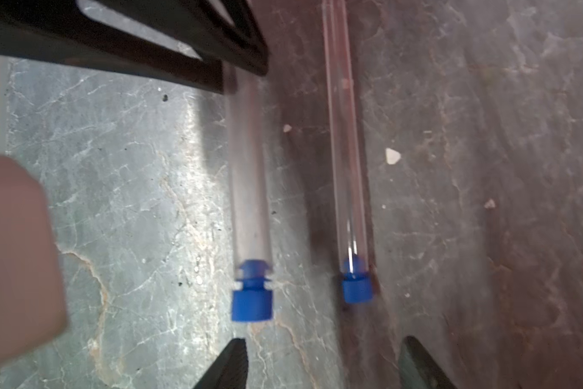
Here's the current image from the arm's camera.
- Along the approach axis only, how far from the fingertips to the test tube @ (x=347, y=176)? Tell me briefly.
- About 3.6 inches, forward only.
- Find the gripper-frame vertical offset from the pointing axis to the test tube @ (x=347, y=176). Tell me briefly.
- Jog 1.0 inches up.
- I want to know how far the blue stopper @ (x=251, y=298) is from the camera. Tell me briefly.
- I'd estimate 4.2 inches.
